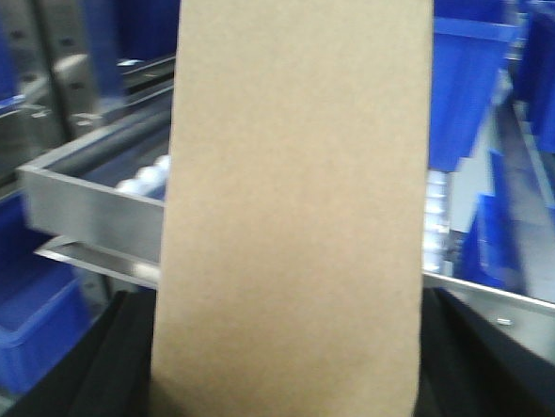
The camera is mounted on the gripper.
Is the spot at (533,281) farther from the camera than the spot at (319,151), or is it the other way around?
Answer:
Depth comparison of the spot at (533,281) and the spot at (319,151): the farther is the spot at (533,281).
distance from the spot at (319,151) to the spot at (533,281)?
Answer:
The actual distance between the spot at (319,151) and the spot at (533,281) is close to 36.0cm.
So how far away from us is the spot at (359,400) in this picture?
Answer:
From where the picture was taken, the spot at (359,400) is about 9.2cm away.
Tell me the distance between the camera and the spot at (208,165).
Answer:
In this image, the depth of the spot at (208,165) is roughly 9.1cm.
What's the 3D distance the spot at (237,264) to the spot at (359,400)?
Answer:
As the crow flies, the spot at (237,264) to the spot at (359,400) is 3.5cm.
